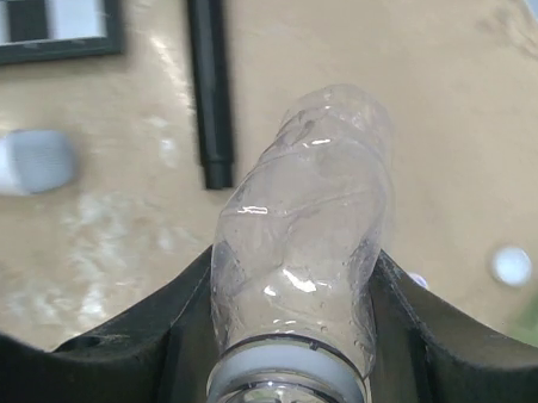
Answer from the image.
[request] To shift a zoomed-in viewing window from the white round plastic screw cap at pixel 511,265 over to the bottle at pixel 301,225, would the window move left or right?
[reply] left
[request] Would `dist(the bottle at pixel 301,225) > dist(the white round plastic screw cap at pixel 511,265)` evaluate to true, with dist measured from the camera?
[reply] no
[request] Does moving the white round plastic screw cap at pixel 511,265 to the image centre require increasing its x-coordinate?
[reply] no
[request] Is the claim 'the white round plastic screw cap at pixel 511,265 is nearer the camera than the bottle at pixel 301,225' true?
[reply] no
